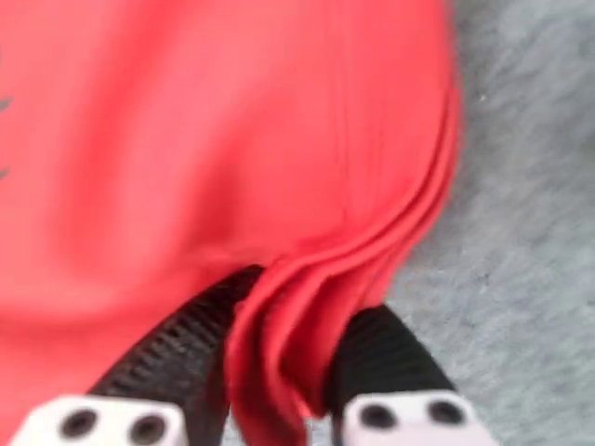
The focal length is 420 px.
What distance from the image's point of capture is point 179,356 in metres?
0.091

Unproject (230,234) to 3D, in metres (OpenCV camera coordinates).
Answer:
(-0.016, 0.004, 0.112)

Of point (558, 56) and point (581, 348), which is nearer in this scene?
point (558, 56)

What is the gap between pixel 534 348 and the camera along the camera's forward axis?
4.96 inches

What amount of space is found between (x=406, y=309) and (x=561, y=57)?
0.237 ft

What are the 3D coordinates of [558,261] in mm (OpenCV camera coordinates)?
(70, 11, 111)

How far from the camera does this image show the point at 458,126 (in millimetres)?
95

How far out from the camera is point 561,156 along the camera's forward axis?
0.323 feet

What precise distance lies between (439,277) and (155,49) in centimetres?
9.0

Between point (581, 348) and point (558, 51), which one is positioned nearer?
point (558, 51)

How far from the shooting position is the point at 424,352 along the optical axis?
0.093 m

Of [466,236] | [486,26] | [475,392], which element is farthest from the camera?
[475,392]

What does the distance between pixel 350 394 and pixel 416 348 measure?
0.84 inches

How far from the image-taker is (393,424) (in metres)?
0.075

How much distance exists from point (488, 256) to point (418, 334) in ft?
0.102

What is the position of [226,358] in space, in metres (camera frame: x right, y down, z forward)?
(-0.015, 0.033, 0.100)

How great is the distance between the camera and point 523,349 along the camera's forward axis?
0.126m

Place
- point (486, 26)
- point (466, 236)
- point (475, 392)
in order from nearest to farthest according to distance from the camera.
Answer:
1. point (486, 26)
2. point (466, 236)
3. point (475, 392)

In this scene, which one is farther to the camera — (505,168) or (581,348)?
(581,348)

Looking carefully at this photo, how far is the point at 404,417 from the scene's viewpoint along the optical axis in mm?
75

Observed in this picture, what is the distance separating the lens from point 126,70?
3.65 inches

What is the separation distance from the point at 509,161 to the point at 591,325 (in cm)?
6.0

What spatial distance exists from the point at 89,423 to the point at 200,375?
0.021 metres
